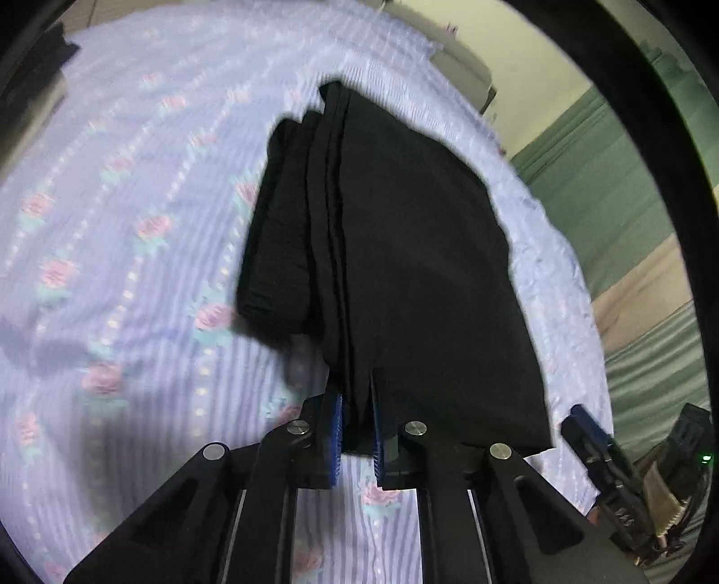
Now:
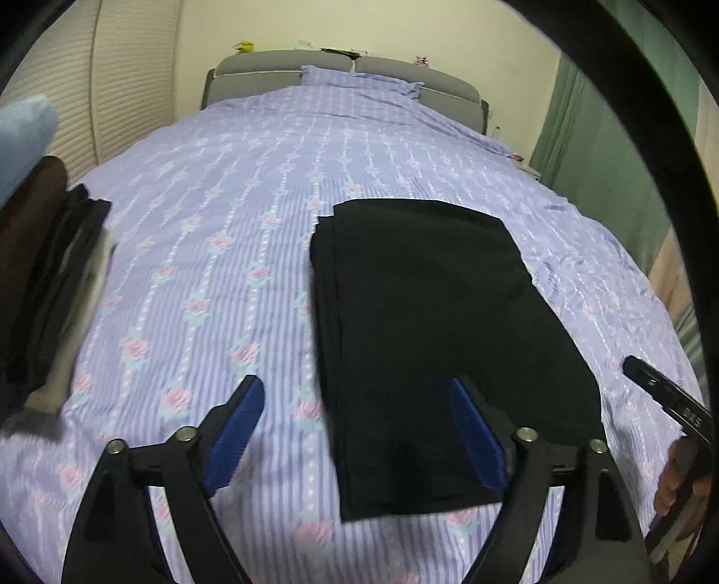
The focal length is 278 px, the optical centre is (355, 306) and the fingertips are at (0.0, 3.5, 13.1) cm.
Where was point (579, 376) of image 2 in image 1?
[526, 365]
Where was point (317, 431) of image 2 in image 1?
[218, 347]
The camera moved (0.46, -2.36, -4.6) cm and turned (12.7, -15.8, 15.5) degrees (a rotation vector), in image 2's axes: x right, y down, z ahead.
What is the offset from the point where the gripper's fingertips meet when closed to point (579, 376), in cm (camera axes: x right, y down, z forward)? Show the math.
Match in image 1: (526, 365)
Lens distortion: too large to triangulate
Estimated depth ~ 20.7 cm
Right of the camera ~ 22.7 cm
Down from the camera ~ 7.2 cm
From the fingertips = (right, down, depth) - fingertips = (22.7, 7.2, 20.7) - (0.0, 3.5, 13.1) = (22.7, 3.7, 7.6) cm
Between the fingers? no
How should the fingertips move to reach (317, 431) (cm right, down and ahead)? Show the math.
Match in image 1: (218, 347)
Lens distortion: small
Without the rotation = (218, 347) rotated by (-12.7, 15.8, -15.5) degrees = (321, 432)
Disparity in x = 321 - 317 = 4 px, too small to triangulate
Estimated depth ~ 16.9 cm
Right of the camera ~ -2.6 cm
Down from the camera ~ 8.3 cm
From the fingertips = (right, down, depth) - fingertips = (-2.6, 8.3, 16.9) - (0.0, 3.5, 13.1) = (-2.6, 4.8, 3.8) cm
Between the fingers? no
